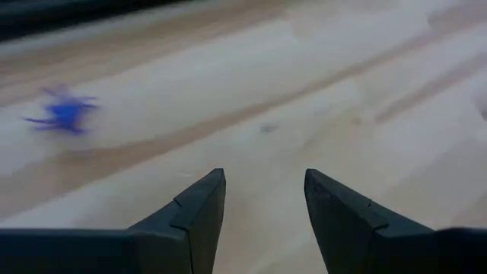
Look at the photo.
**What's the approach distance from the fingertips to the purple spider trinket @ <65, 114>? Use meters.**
0.039 meters.

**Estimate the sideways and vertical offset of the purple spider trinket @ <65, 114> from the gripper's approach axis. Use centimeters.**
Left: 11.3 centimeters, then up: 2.1 centimeters.

